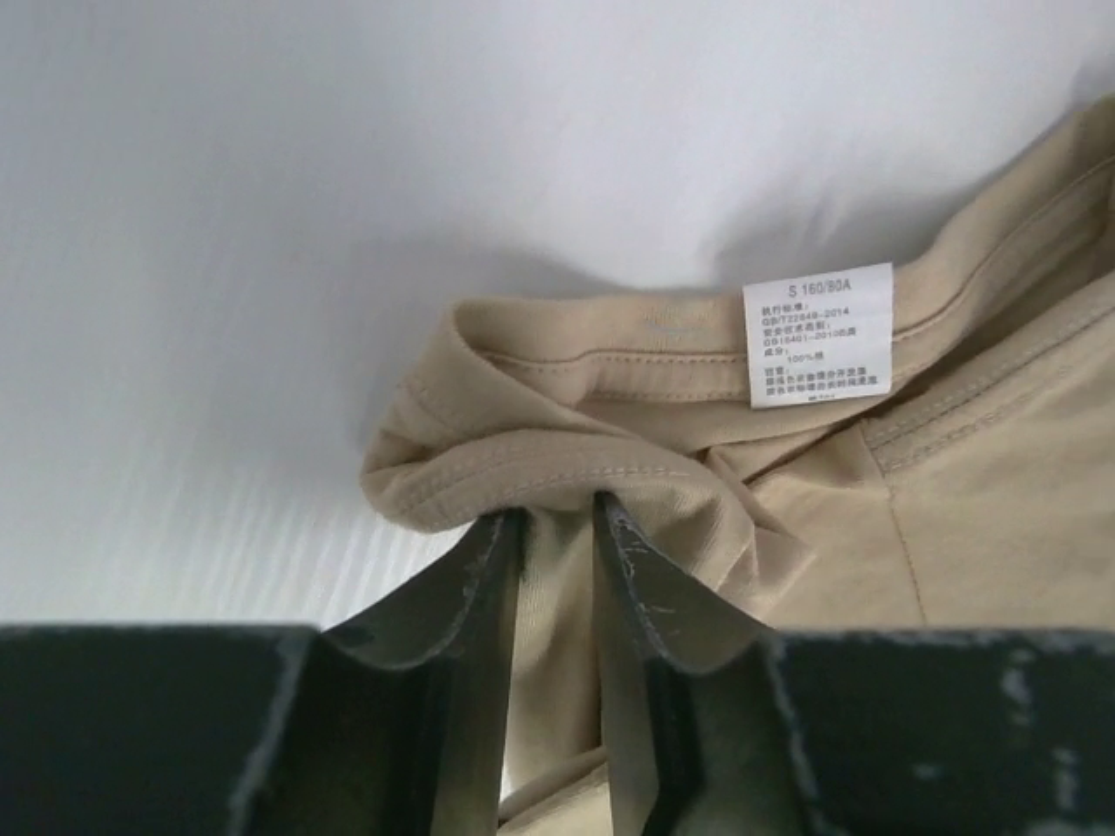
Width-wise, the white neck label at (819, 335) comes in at 3.0cm.
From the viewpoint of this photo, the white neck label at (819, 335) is 14.2cm away.
